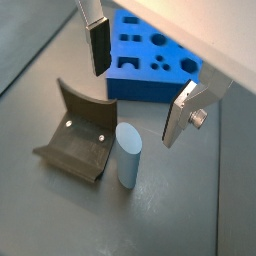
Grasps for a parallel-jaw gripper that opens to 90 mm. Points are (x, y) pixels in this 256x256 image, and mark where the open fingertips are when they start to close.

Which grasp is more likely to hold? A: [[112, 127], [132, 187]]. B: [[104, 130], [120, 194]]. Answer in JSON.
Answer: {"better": "A", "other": "slips"}

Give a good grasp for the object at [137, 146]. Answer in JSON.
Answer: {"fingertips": [[108, 170], [148, 142]]}

